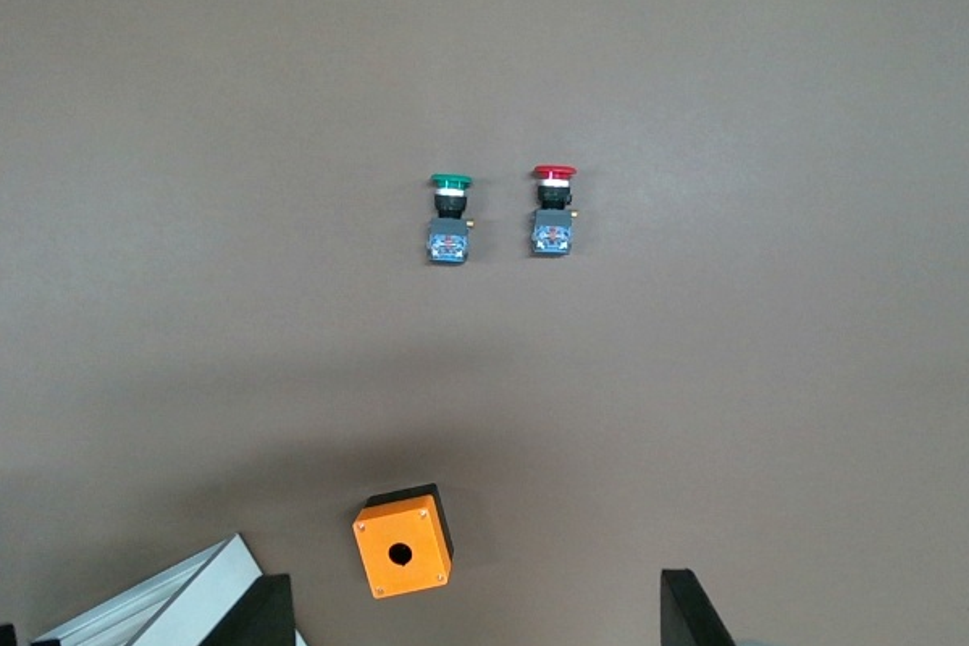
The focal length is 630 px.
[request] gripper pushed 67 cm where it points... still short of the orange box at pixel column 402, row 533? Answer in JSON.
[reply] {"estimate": false}
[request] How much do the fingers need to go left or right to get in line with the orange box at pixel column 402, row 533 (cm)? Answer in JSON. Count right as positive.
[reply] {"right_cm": -9.2}
